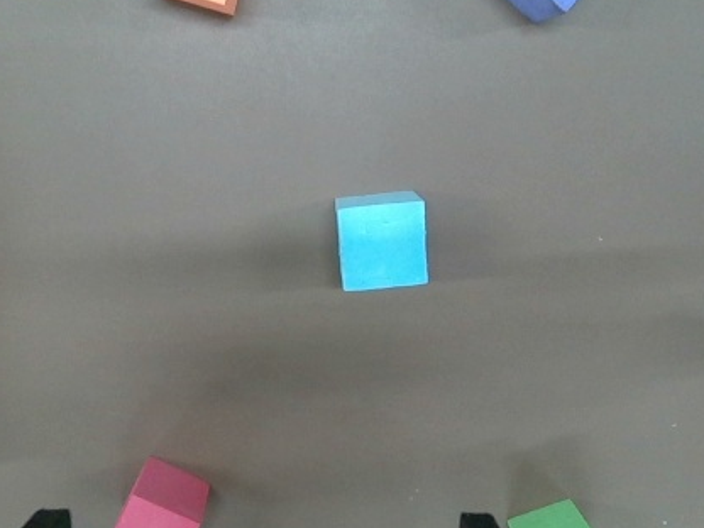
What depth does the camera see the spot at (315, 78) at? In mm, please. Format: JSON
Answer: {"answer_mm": 491}
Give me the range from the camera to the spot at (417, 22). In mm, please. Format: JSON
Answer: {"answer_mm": 488}
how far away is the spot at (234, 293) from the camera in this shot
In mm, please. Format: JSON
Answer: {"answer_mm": 525}
